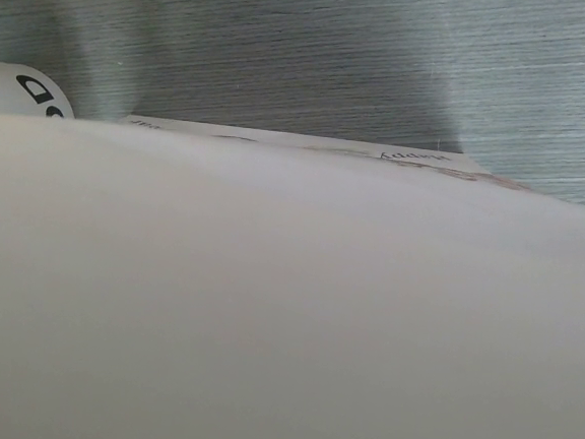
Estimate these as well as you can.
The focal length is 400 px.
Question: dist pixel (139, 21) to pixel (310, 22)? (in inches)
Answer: 3.7in.

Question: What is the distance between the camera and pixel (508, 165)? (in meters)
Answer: 0.243m.

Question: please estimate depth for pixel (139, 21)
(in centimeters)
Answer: 21.8cm.

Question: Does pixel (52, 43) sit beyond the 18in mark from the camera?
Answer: No.

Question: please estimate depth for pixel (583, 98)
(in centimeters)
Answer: 22.1cm.

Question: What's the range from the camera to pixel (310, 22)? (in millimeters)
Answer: 213mm.

